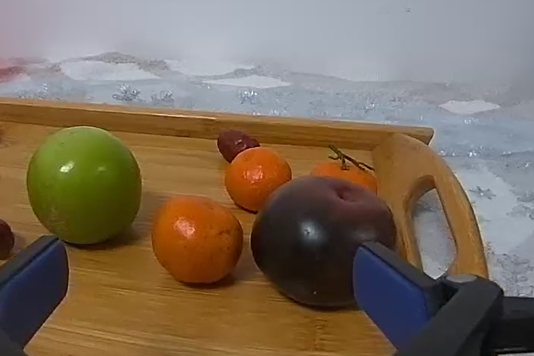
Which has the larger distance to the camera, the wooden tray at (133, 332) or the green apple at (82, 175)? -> The green apple is the farther one.
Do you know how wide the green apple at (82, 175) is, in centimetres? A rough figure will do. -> 6 cm or so.
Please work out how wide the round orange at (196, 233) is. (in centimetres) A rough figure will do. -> About 4 cm.
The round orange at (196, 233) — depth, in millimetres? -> It's 237 mm away.
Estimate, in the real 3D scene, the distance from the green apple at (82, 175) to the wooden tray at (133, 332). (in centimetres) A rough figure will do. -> I'd say 8 cm.
